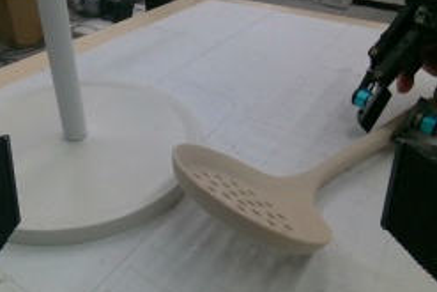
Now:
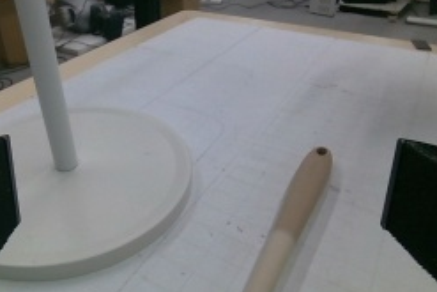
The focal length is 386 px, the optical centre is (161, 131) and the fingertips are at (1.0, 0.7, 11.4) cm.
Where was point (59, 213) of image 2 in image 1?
[66, 181]
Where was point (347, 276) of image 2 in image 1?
[357, 254]
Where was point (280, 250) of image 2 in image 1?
[288, 226]
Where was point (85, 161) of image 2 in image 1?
[94, 133]
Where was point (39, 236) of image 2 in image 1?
[46, 201]
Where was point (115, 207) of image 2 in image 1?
[124, 178]
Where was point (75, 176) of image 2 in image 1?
[84, 146]
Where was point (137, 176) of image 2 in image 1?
[146, 148]
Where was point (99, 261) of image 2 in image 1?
[107, 228]
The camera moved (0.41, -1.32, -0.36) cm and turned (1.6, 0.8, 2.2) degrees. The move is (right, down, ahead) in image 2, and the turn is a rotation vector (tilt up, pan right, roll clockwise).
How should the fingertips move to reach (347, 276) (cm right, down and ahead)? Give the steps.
Match in image 1: (357, 254)
Lens distortion: small, but the parallax is too slight for a reliable depth
Depth ≈ 23.5 cm
Right of the camera ≈ 11.5 cm
Down from the camera ≈ 9.0 cm
From the fingertips = (right, down, depth) − fingertips = (11.5, 9.0, 23.5) − (1.0, 0.7, 11.4) = (10.5, 8.3, 12.1) cm
Between the fingers? no
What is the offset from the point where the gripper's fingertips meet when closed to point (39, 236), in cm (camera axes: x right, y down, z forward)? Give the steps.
Match in image 1: (46, 201)
Lens distortion: small
With the camera's turn undone = (46, 201) rotated by (-1.6, -0.8, -2.2) degrees = (42, 217)
Parallax in y = 217 − 236 = -19 px
Pixels from centre = 217 − 131 = 86 px
Depth = (focal length × move down − pixels from centre × move ahead) / parallax = (386 × (-1.32) − 86 × (-0.36)) / (-19) = (-509.52 − (-30.96)) / (-19) = -478.56 / (-19) = 25.2 cm
Right of the camera = (x − centre x) × depth / focal length = (39 − 161) × 25.2 / 386 = -8.0 cm
Down from the camera = (y − centre y) × depth / focal length = (236 − 131) × 25.2 / 386 = 6.9 cm
From the fingertips = (right, down, depth) − fingertips = (-8.0, 6.9, 25.2) − (1.0, 0.7, 11.4) = (-9.0, 6.2, 13.8) cm
Between the fingers? no
